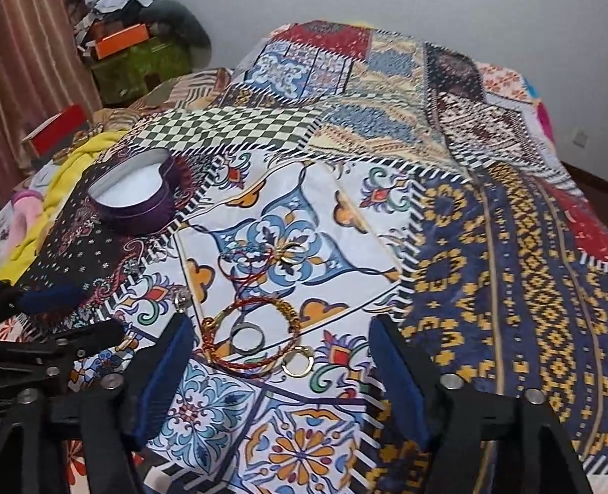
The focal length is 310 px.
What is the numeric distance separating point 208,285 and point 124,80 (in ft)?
5.395

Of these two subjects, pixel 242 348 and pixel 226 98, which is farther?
pixel 226 98

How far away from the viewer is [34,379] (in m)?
0.091

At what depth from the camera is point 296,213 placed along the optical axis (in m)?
0.256

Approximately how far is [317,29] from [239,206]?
2.142ft

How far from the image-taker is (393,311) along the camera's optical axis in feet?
0.639

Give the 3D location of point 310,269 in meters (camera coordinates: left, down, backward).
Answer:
(-0.004, 0.017, -0.229)

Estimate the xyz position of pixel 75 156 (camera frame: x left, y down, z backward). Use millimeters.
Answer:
(428, -172, -450)

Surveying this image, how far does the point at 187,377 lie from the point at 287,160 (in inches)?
7.95

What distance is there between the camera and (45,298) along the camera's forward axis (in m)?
0.166

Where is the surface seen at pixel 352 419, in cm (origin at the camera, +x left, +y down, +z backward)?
(-2.6, 8.9, -14.1)

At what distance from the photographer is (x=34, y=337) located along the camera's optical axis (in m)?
0.173

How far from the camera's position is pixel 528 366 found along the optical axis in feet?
0.350

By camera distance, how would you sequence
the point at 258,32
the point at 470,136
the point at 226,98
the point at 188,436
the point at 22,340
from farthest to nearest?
the point at 258,32 → the point at 226,98 → the point at 470,136 → the point at 22,340 → the point at 188,436

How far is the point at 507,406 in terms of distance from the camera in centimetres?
6.4

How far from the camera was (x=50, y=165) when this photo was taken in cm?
64.3

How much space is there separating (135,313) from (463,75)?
29.94 inches

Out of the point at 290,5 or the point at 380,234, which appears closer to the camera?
the point at 380,234

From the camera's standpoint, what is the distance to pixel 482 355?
122 mm

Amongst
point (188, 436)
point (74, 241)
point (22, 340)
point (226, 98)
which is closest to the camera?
point (188, 436)

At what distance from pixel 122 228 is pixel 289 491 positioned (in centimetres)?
25.3

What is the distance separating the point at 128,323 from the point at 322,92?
0.553m
